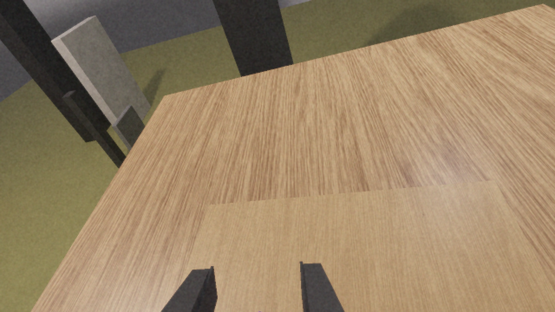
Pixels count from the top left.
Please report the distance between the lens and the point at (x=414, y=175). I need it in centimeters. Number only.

37.8

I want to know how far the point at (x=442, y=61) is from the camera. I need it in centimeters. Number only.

55.2

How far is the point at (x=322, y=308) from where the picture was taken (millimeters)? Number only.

72

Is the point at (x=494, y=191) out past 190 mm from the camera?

yes

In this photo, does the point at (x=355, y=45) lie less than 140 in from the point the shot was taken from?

yes

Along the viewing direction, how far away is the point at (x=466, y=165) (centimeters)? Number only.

36.9

